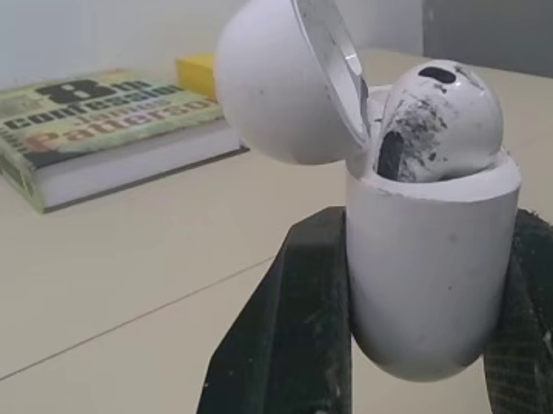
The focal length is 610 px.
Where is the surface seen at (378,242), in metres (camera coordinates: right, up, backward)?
(0.012, -0.004, -0.069)

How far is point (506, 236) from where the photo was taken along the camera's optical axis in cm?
6.8

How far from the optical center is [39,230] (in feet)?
1.307

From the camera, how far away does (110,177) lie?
438 mm

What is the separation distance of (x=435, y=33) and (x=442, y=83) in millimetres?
854

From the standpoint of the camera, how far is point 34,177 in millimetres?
410

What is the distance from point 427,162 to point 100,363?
0.767 feet

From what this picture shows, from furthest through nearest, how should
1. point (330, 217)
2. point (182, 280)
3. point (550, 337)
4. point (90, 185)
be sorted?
point (90, 185)
point (182, 280)
point (330, 217)
point (550, 337)

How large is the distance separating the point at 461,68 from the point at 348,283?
3.0 cm

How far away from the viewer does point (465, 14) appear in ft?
2.632

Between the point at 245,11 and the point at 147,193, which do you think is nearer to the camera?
the point at 245,11

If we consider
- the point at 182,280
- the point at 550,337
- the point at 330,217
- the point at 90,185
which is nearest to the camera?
the point at 550,337

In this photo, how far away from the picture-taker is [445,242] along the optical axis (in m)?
0.065

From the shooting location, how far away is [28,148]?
0.443 m

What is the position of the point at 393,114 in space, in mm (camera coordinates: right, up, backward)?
(13, 10, -66)

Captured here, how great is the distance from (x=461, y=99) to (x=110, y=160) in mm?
393

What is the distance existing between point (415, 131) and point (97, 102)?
1.664 feet

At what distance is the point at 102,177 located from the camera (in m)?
0.435

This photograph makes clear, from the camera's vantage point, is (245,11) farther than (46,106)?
No

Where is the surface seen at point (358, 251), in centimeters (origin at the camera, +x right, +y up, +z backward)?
(1.0, -0.5, -7.3)

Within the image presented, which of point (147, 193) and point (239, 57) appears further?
point (147, 193)

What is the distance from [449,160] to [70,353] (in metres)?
0.248

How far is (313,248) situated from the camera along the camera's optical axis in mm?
76
